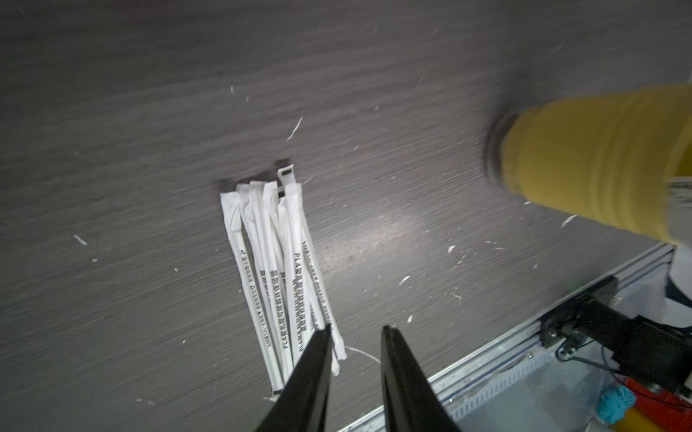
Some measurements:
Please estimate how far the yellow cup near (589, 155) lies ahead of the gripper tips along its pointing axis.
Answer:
0.140m
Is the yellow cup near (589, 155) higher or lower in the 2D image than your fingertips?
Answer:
higher
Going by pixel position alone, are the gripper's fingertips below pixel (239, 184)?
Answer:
yes
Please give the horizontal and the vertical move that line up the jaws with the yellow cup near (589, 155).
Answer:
0.203m to the right, 0.032m up
